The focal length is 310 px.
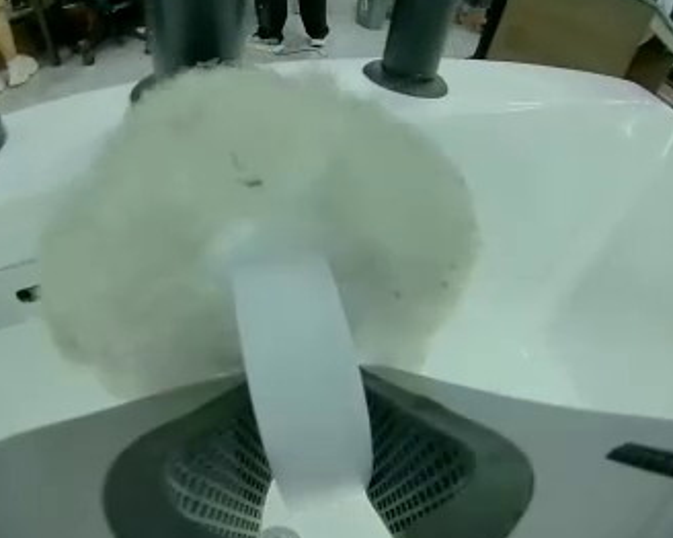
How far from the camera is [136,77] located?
1.16 metres

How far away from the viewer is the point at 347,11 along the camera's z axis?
89.81 inches

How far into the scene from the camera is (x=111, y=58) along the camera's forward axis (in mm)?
1258

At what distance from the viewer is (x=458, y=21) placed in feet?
9.65

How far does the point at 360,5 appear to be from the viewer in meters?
1.99
